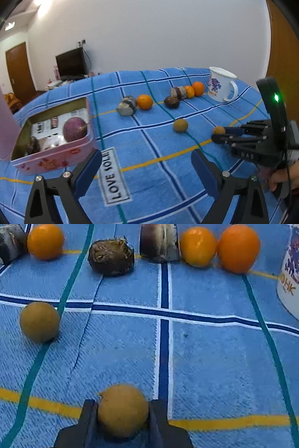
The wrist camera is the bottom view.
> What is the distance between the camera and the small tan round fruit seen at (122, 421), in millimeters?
About 106 millimeters.
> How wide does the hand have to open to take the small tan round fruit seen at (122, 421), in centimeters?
About 2.4 centimeters.
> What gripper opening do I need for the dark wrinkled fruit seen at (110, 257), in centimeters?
About 4.0 centimeters.
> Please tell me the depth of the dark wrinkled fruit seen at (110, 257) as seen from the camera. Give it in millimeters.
About 194 millimeters.
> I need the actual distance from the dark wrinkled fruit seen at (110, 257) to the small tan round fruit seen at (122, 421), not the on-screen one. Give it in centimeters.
About 13.7 centimeters.
